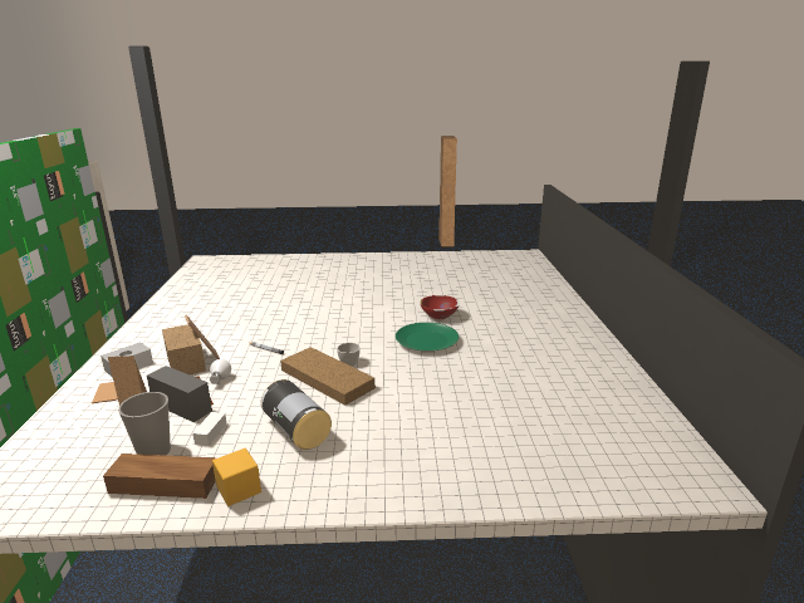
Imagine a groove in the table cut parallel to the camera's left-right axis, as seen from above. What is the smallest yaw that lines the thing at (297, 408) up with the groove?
~52°.
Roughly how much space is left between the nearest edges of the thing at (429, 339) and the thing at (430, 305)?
~0.02 m.
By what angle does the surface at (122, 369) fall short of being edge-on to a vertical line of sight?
~0°.
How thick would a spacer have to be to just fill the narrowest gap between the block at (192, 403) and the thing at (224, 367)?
~0.05 m.
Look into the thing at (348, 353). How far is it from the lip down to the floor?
~0.03 m.
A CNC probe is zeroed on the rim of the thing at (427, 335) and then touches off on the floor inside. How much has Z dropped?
~0.01 m.
